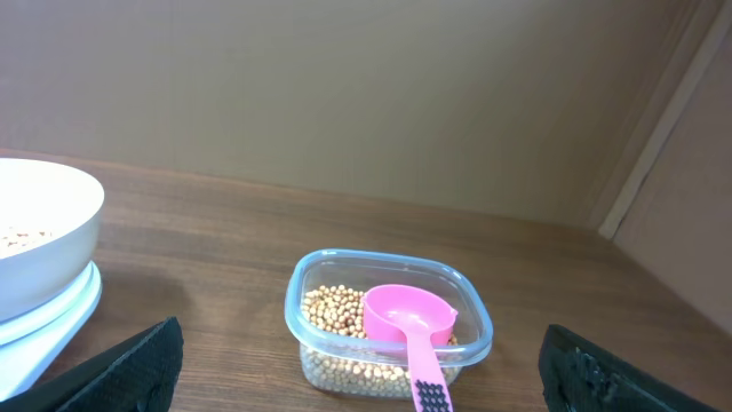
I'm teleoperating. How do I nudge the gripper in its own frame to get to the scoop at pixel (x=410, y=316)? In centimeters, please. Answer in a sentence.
It's 4.1 cm to the right, 15.6 cm down and 18.8 cm forward.
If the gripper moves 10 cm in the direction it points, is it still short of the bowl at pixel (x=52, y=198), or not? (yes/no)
yes
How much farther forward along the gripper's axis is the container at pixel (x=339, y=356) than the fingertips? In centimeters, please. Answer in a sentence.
The remaining forward travel before the fingers are even with the container at pixel (x=339, y=356) is 11.1 cm.
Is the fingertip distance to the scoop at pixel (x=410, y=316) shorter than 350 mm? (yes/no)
yes
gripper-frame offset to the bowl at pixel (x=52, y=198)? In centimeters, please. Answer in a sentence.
Move 28.1 cm to the left, 6.0 cm down and 22.9 cm forward.
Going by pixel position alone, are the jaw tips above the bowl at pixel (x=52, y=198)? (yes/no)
No.
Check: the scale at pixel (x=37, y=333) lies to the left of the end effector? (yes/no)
yes
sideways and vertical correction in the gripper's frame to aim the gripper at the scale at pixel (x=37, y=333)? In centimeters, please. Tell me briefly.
Go 23.4 cm to the left and 12.2 cm down.
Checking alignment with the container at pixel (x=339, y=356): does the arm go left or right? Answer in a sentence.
In the photo, the container at pixel (x=339, y=356) is found to the left of the gripper.
